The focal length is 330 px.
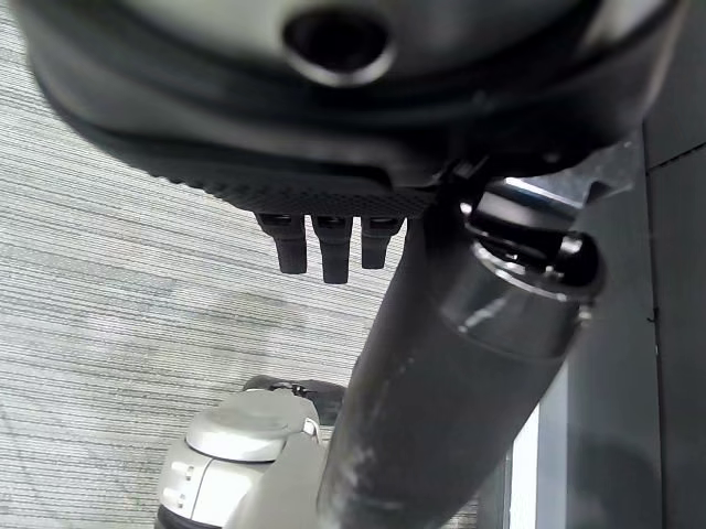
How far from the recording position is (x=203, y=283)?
498mm

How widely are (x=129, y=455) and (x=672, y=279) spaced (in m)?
0.960

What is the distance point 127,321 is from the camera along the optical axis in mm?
467

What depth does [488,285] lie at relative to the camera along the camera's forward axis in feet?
0.205

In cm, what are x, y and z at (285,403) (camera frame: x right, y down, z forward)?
(-8.1, 12.2, 33.0)

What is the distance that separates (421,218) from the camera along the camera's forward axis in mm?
76

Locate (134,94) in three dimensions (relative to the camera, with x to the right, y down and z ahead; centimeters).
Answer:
(-3.4, -2.7, 4.9)

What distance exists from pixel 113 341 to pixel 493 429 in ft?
1.768

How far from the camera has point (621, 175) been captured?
0.061 m

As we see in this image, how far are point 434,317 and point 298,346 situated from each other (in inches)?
19.08

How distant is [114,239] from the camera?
47.5 cm

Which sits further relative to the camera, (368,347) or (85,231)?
(85,231)

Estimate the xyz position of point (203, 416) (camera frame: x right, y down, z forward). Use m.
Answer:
(-0.114, 0.095, 0.235)

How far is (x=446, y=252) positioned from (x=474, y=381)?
0.028 meters

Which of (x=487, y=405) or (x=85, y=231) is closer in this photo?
(x=487, y=405)

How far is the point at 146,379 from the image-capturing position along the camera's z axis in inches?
18.34

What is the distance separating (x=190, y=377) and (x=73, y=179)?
32.2 centimetres

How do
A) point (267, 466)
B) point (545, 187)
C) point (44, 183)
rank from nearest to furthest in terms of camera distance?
1. point (545, 187)
2. point (267, 466)
3. point (44, 183)

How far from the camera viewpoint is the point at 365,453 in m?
0.089

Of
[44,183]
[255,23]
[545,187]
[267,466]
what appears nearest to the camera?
[255,23]

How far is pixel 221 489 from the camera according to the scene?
0.204m

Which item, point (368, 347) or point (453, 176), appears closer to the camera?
point (453, 176)

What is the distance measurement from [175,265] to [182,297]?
0.156 ft
